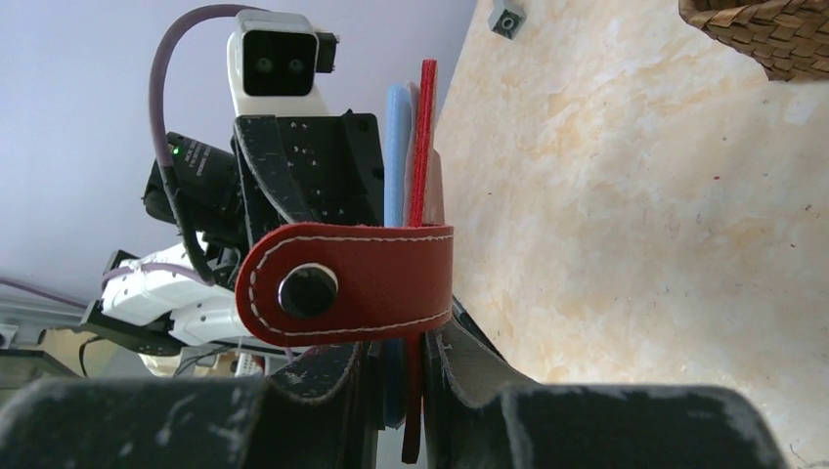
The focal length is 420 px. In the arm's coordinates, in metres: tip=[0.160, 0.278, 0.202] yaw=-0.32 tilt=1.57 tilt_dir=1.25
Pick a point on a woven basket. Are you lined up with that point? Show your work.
Woven basket: pixel (775, 29)
Spot straight below the gripper: (751, 379)
Gap right in the image ≈ 0.109 m
Gap up in the image ≈ 0.099 m
Image right, in the arm's axes = (cos(yaw), sin(yaw)) = (cos(-0.32), sin(-0.32)) = (0.949, -0.315)
Image up, in the arm's axes = (-sin(yaw), cos(yaw)) = (0.315, 0.949)
Move = gap right · image right + gap up · image up = 0.109 · (0.949, -0.315) + 0.099 · (0.315, 0.949) = (0.135, 0.060) m
Target = tip + move = (0.160, 0.278) + (0.135, 0.060) = (0.295, 0.338) m
Length of the move = √(0.135² + 0.060²) = 0.148 m
Lined up (within 0.02 m)? 0.148 ≥ 0.02, so no
